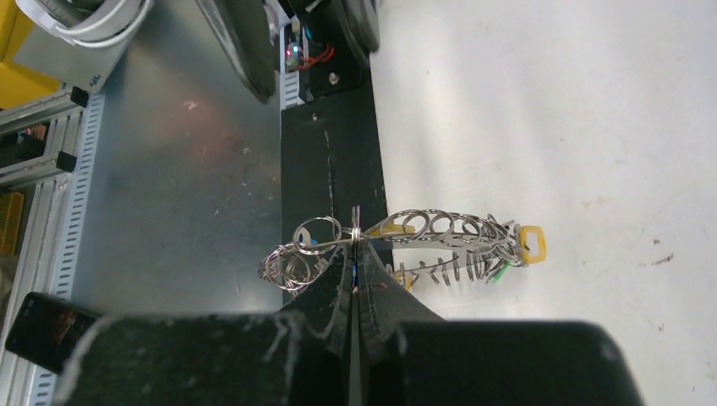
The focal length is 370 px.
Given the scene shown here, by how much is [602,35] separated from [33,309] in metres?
0.786

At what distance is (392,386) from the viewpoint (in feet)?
0.130

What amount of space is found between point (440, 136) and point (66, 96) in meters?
0.633

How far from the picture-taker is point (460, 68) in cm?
42.1

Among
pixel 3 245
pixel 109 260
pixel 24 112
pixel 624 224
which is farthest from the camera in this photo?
pixel 24 112

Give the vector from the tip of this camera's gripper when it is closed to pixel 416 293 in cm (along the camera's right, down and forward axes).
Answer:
(5.8, 6.9, 21.1)

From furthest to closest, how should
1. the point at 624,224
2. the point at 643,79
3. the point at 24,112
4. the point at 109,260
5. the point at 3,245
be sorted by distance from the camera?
the point at 24,112
the point at 3,245
the point at 109,260
the point at 643,79
the point at 624,224

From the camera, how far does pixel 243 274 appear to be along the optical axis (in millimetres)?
428

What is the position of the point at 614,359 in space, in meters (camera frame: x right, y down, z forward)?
(0.022, 0.013, 0.031)

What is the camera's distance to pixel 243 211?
45.6 centimetres

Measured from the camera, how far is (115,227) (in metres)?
0.516

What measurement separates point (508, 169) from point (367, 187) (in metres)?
0.149

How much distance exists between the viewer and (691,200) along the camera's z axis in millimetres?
313

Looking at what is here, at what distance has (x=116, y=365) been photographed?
0.031 m

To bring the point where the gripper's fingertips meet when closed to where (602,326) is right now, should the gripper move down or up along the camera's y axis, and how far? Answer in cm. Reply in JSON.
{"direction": "down", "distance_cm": 8.4}

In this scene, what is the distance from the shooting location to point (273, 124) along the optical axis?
0.484 m

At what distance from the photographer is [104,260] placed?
50.5cm

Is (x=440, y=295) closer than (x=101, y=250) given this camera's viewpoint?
Yes

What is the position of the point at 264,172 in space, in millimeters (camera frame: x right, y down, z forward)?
(-121, -43, 464)

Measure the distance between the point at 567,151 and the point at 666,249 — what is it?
117 mm

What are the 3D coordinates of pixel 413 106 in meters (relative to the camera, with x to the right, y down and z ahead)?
(0.062, -0.115, 0.424)

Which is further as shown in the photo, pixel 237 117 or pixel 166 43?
pixel 166 43

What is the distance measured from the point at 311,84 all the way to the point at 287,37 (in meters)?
0.106

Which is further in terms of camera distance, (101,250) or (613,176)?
(101,250)

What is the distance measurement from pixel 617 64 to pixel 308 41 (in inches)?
14.45

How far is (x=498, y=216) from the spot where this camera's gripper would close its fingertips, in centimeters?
25.0

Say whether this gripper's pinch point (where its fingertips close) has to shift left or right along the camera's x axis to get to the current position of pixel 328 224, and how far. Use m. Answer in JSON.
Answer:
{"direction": "left", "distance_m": 0.033}
